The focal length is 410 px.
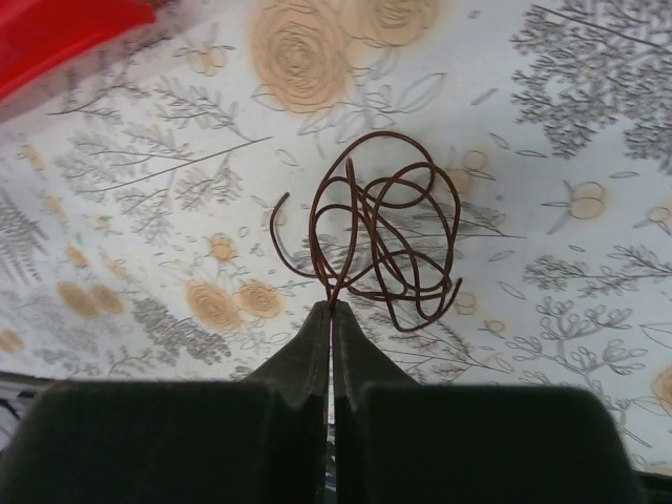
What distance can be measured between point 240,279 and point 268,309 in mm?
24

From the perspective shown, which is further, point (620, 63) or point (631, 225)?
point (631, 225)

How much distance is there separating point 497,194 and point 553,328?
0.071 meters

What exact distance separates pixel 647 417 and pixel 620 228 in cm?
10.5

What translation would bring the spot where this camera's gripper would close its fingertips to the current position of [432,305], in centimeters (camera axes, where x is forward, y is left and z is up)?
(5.3, -4.8, -0.5)

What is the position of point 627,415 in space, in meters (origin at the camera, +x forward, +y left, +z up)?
(0.196, -0.140, -0.076)

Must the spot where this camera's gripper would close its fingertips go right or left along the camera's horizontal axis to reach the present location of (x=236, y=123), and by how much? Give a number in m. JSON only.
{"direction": "left", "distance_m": 0.043}

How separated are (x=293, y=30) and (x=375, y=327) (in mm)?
147

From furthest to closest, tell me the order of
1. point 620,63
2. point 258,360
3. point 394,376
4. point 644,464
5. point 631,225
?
point 258,360
point 644,464
point 631,225
point 620,63
point 394,376

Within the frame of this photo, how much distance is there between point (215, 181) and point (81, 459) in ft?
0.625

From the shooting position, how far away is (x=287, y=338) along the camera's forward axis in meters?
0.260

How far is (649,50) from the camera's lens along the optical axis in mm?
119

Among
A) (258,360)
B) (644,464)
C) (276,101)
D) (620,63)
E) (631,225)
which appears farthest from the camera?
(258,360)

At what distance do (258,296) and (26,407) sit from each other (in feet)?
1.608

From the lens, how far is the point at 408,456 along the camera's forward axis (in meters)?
0.030

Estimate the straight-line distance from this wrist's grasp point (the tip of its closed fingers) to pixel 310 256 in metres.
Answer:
0.069

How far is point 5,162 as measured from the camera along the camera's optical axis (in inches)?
10.41

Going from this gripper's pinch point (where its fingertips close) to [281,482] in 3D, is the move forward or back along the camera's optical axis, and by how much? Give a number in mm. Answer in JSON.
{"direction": "back", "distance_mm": 104}

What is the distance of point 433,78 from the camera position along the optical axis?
0.474 ft

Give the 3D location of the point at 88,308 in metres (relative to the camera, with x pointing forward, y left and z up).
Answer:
(0.334, 0.202, -0.042)

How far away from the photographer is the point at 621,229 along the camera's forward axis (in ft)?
0.491

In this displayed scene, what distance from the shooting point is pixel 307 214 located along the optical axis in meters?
0.199

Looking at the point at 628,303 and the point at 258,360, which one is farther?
the point at 258,360

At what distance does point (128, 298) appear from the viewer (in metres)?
0.303

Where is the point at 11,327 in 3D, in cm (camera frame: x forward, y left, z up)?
(42.1, 33.6, -7.3)

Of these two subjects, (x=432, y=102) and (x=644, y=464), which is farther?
(x=644, y=464)

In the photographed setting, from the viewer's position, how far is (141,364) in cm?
35.7
